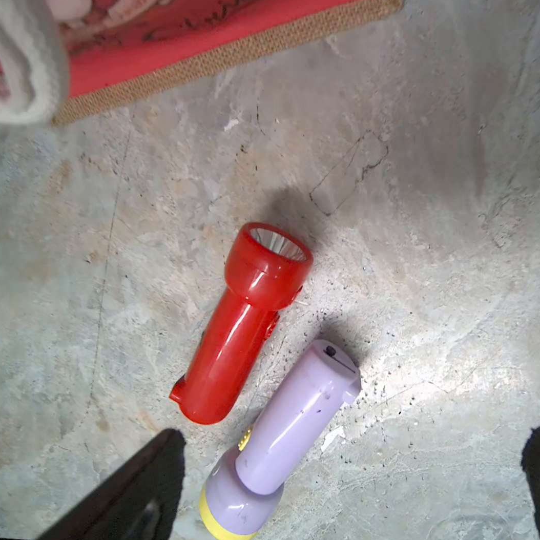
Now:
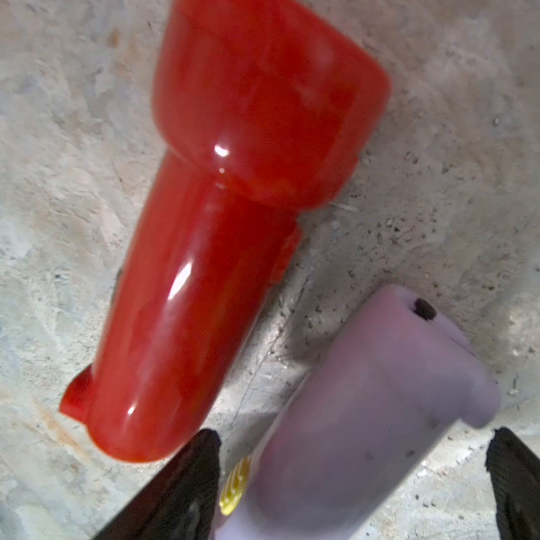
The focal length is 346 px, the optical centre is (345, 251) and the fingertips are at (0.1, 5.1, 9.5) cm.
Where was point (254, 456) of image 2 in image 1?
[252, 426]
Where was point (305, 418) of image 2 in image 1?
[278, 400]
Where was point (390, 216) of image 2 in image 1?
[322, 307]
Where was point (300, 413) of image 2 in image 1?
[274, 402]
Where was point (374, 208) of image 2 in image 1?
[315, 304]
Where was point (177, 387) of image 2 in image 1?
[224, 386]
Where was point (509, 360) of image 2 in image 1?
[379, 377]
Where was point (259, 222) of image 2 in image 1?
[260, 315]
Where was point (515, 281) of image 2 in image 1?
[379, 338]
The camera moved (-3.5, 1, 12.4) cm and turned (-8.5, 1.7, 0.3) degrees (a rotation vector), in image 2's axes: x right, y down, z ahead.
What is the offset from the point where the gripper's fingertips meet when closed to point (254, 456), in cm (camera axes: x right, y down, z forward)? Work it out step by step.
Same point in image 1: (252, 426)
Lens distortion: small, but non-square pixels can throw off triangulation
Depth: about 10.4 cm
Right of the camera: about -2.8 cm
Down from the camera: about 5.8 cm
Offset = (right, down, depth) - fingertips = (-2.8, 5.8, 10.4) - (0.1, 5.1, 9.5) = (-2.9, 0.7, 0.9) cm
Would closing now pinch that exact spot? maybe
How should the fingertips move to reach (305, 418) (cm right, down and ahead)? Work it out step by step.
Same point in image 1: (278, 400)
Lens distortion: small, but non-square pixels can throw off triangulation
Depth: about 9.3 cm
Right of the camera: about -1.1 cm
Down from the camera: about 4.2 cm
Offset = (right, down, depth) - fingertips = (-1.1, 4.2, 9.3) - (0.1, 5.1, 9.5) = (-1.2, -0.9, -0.2) cm
Would closing now pinch that exact spot? yes
